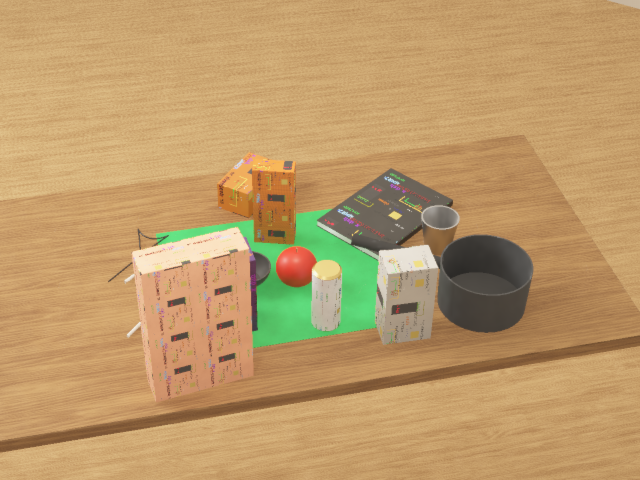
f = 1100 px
Work out how far the pot at 477,274 is from the camera's viewpoint. In meters, please. No need to be exact.
The depth is 2.1 meters.
Work out how far the book at 383,211 is from the camera's viewpoint. In meters, please. No need to be exact.
The depth is 2.3 meters.
Work out how far the spot at 450,2 is from the camera's viewpoint. In meters, please. No need to be exact.
The depth is 4.6 meters.
Work out how far the spot at 223,200 is from the camera's viewpoint. In meters, please. No need to be exact.
The depth is 2.3 meters.
Work out how far the box at 274,201 is from the camera's viewpoint. In meters, please. No need to be exact.
The depth is 2.1 meters.
Work out how far the spot at 11,127 is from the camera's viewpoint. In meters, please. No need to be exact.
The depth is 3.8 meters.
